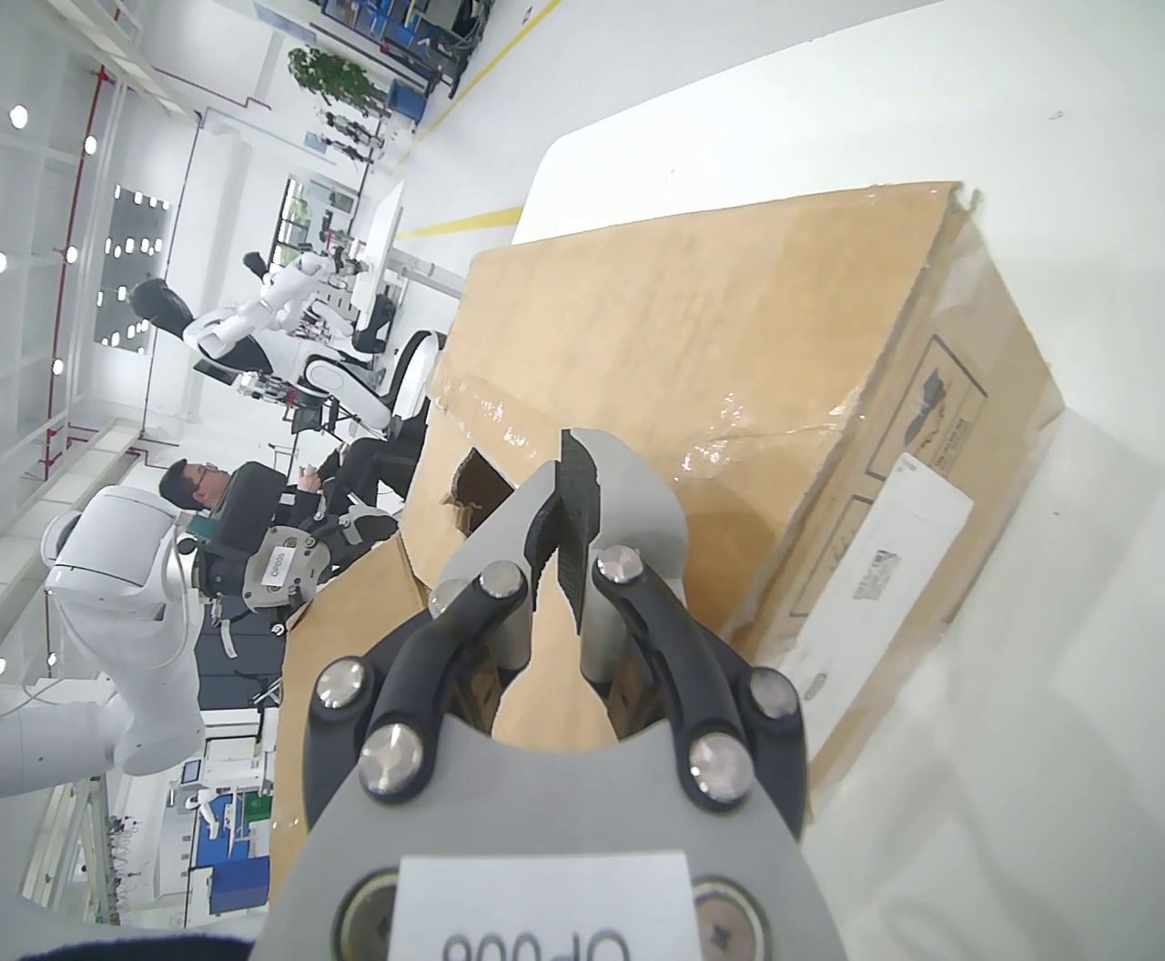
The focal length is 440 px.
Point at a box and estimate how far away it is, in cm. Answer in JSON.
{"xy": [798, 361], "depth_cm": 11.0}
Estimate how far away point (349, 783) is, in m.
0.05
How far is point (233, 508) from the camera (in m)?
0.30
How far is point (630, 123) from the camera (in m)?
0.48
